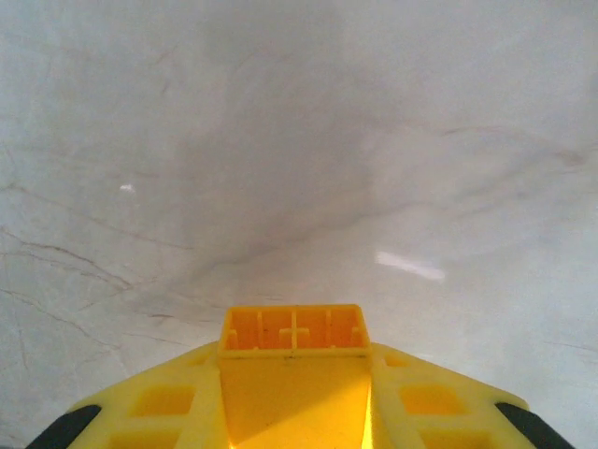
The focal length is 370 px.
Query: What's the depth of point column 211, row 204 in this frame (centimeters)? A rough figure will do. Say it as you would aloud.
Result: nine centimetres
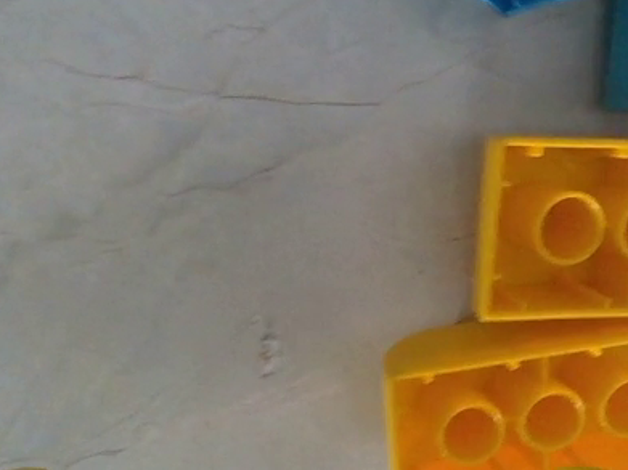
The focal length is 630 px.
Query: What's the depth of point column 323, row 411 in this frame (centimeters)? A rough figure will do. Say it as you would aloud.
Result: thirteen centimetres
